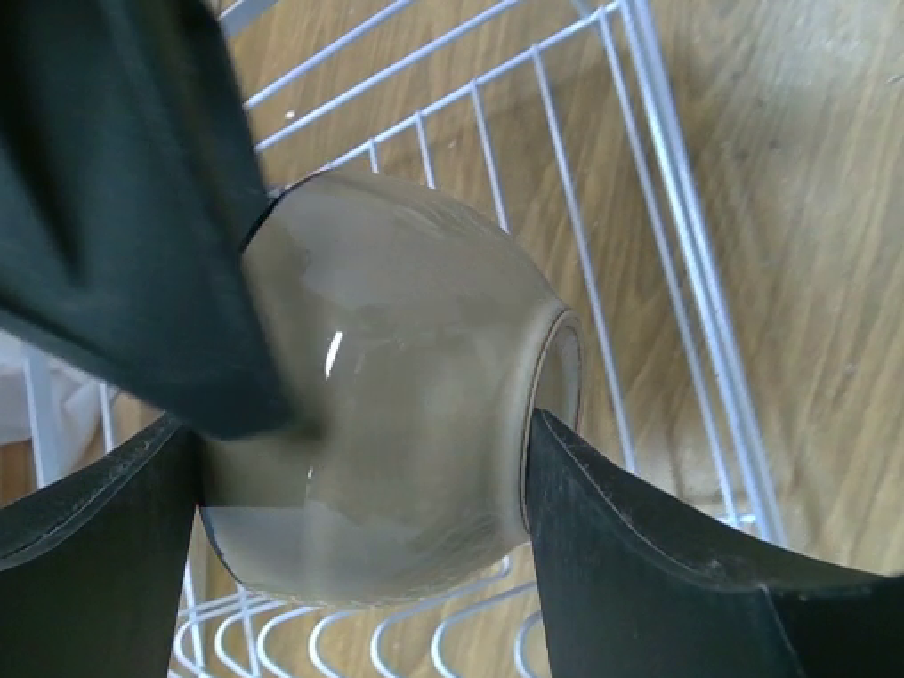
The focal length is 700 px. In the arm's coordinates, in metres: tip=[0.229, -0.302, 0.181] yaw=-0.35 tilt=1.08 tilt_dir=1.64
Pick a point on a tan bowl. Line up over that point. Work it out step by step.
Tan bowl: pixel (420, 337)
Going straight down, the gripper lands at: (366, 423)
Offset right in the image ≈ 0.018 m
Offset up in the image ≈ 0.017 m
Image right, in the arm's axes = (cos(yaw), sin(yaw)) = (cos(-0.35), sin(-0.35)) = (0.939, -0.343)
Image up, in the arm's axes = (-sin(yaw), cos(yaw)) = (0.343, 0.939)
Move = offset right × image right + offset up × image up = 0.018 × (0.939, -0.343) + 0.017 × (0.343, 0.939) = (0.023, 0.010) m
Goal = tip + move = (0.229, -0.302) + (0.023, 0.010) = (0.252, -0.292) m
Length of the move = √(0.023² + 0.010²) = 0.025 m
Already lined up (within 0.02 m)? 0.025 ≥ 0.02, so no
